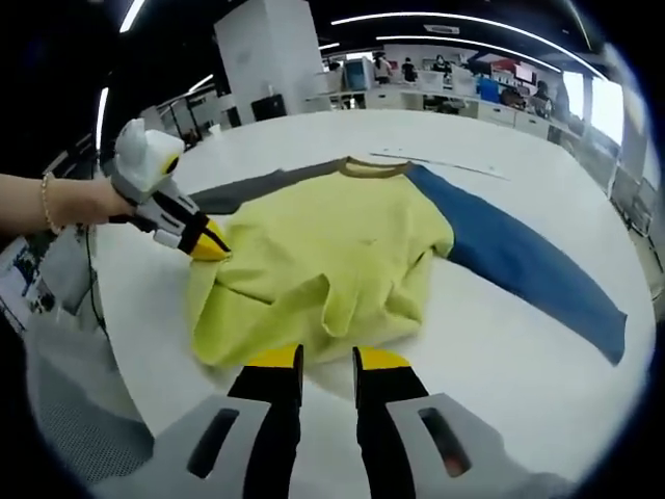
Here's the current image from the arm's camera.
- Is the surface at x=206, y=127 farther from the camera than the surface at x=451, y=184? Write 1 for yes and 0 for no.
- 1
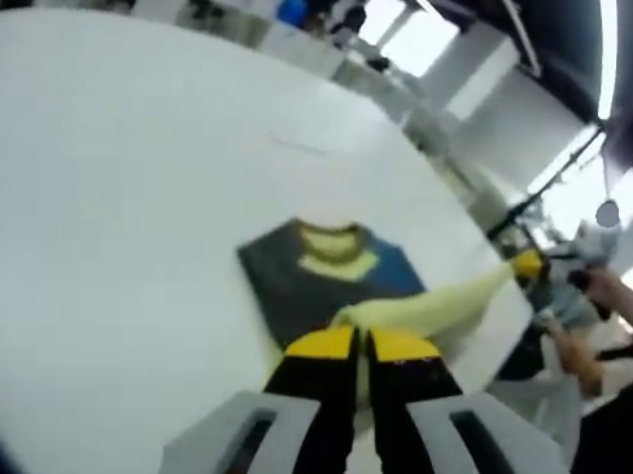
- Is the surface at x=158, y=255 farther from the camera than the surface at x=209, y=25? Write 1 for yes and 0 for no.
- 0
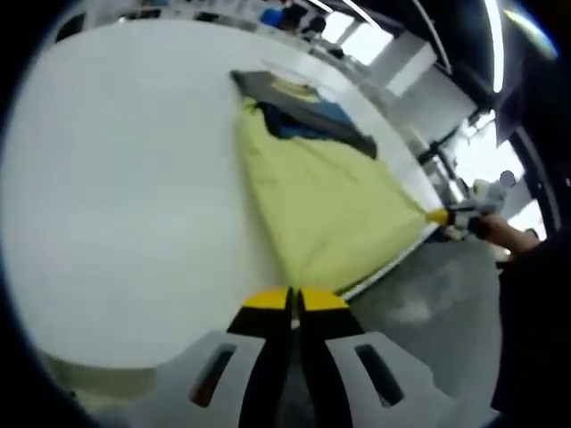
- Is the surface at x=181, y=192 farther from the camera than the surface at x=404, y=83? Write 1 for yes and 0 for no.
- 0
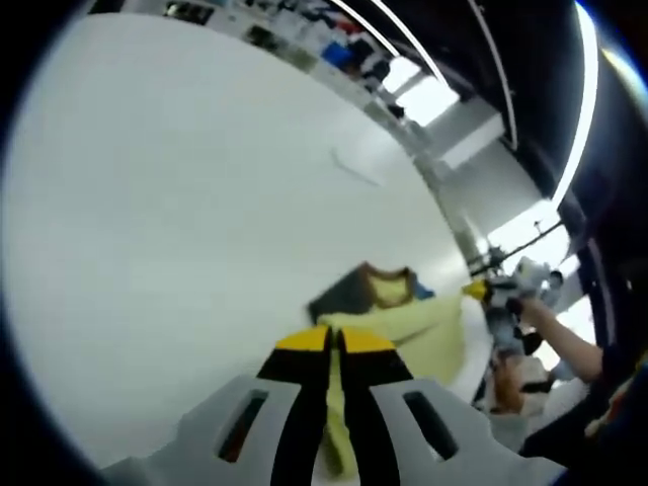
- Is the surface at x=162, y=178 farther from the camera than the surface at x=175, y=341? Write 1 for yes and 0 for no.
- 1
